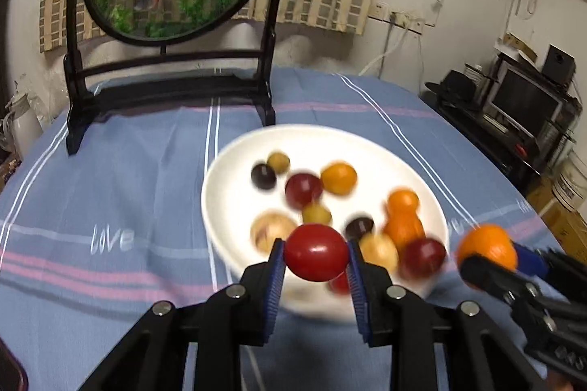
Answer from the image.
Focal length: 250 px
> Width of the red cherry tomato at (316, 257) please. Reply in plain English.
My estimate is 2.9 centimetres.
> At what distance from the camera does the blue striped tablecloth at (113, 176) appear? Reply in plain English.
The camera is 22.7 centimetres from the blue striped tablecloth at (113, 176).
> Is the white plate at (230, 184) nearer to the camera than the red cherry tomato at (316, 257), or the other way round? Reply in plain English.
It's the red cherry tomato.
